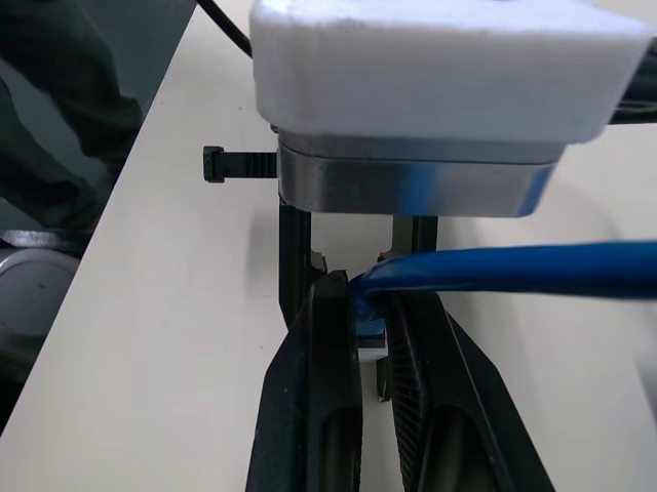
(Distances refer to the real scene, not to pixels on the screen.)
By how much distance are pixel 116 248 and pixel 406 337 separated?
0.508 feet

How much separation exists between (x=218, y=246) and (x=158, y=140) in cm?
7.6

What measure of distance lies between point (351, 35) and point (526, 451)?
59 millimetres

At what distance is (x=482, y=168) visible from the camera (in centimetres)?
6.1

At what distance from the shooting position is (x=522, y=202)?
0.066m

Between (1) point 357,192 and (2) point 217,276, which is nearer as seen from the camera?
(1) point 357,192

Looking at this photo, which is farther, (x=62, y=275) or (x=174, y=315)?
(x=62, y=275)

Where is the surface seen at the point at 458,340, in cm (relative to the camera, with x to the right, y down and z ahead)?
(2.3, 1.6, 6.9)

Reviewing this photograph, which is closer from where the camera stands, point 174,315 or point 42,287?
point 174,315

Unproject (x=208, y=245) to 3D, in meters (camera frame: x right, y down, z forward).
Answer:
(-0.052, -0.001, 0.182)

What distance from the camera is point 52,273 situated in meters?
0.299

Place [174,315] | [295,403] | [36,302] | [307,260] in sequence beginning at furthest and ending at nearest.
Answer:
[36,302] > [174,315] > [307,260] > [295,403]

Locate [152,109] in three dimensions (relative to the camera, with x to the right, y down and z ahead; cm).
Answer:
(-9.6, -7.8, 22.5)

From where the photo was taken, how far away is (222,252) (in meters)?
0.181

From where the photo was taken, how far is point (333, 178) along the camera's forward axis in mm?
65

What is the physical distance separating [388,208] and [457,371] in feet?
0.092

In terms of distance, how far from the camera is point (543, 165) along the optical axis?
0.204 ft

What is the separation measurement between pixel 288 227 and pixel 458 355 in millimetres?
65

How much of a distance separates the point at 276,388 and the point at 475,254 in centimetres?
3.7

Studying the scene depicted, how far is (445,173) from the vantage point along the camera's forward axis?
0.063 meters

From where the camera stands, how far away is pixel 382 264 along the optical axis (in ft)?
0.253

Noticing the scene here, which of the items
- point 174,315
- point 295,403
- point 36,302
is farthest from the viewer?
point 36,302

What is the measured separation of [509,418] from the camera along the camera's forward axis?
59 mm
